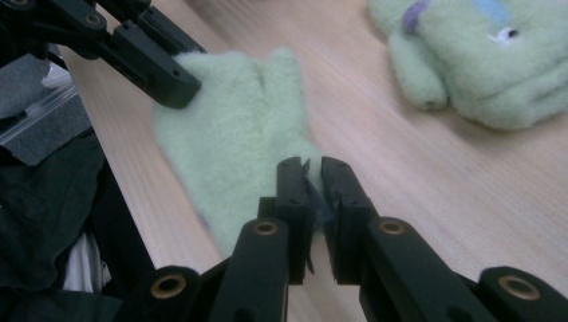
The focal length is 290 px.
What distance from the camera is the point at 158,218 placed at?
0.491ft

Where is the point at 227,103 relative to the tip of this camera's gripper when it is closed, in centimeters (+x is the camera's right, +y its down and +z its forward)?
(-3.3, -3.0, 1.0)

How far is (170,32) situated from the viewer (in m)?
0.135

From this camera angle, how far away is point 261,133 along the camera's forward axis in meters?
0.113

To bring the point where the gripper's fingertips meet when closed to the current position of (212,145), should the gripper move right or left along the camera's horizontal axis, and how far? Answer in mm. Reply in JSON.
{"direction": "left", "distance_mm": 38}

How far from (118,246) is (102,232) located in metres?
0.022

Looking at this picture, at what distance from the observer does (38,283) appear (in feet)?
0.751

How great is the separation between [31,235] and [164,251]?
0.211 m

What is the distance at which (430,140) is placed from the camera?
0.138 metres

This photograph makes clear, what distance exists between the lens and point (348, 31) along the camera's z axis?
0.583 ft

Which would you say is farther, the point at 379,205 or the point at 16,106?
the point at 16,106

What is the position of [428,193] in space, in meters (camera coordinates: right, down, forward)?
(0.063, 0.014, 0.127)

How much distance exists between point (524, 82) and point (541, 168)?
3.7 cm

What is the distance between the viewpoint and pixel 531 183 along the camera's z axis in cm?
12.0

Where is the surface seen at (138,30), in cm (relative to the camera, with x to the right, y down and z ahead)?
(-5.5, -5.0, 11.0)

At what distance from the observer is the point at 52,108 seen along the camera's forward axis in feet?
3.703

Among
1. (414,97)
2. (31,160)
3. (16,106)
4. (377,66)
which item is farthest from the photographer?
(16,106)

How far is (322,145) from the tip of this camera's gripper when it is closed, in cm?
4.0

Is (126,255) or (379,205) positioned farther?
(126,255)

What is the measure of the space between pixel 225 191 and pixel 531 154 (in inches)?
5.14

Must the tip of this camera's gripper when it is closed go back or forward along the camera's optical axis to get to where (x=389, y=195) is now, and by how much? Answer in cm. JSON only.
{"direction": "forward", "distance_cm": 1.8}

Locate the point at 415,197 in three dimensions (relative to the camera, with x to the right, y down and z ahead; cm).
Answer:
(5.8, 1.6, 12.8)

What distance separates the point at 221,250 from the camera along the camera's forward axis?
11.4 cm

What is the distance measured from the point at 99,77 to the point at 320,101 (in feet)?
0.532

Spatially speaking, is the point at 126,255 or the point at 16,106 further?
the point at 16,106

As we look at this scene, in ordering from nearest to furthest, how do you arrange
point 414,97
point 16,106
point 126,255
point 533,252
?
1. point 533,252
2. point 414,97
3. point 126,255
4. point 16,106
